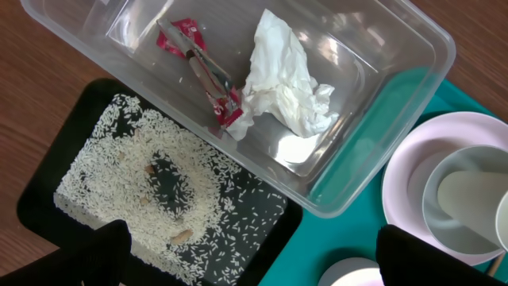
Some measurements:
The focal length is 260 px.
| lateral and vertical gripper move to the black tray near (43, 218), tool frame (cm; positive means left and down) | 25.9, 14.8 |
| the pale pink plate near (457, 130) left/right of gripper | right |
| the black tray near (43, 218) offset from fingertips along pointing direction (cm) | 16.8 |
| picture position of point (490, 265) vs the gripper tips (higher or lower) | lower |
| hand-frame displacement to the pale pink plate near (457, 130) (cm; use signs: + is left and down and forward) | -24.6, 5.0, 21.5 |
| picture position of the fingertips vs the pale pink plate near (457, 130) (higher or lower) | lower |
